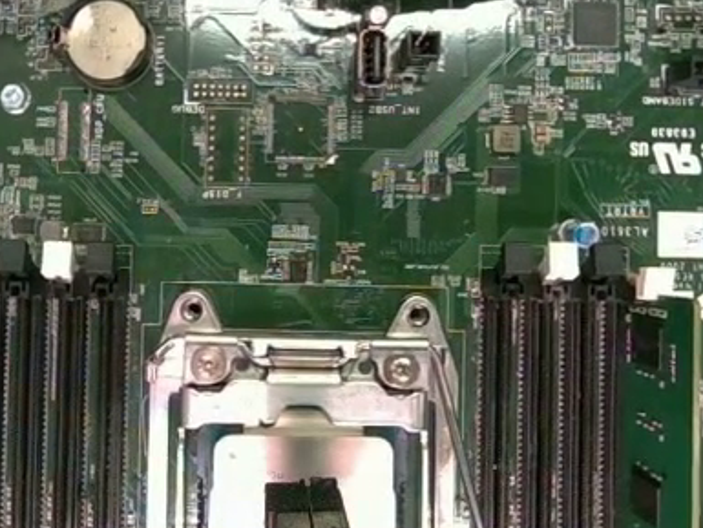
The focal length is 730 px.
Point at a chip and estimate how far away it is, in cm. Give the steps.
Location: (592, 17)
Edge pixels: (572, 23), (619, 23)
Size in pixels = 619 − 572 = 47 px
Real size ≈ 1.2 cm
Depth = focal length × real size ÷ size in pixels = 730 × 1.2 ÷ 47 = 18.6 cm
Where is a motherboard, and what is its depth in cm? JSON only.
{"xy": [336, 158], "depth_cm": 18.2}
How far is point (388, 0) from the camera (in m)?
0.183
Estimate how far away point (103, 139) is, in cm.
18.3
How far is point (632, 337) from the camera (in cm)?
16.8
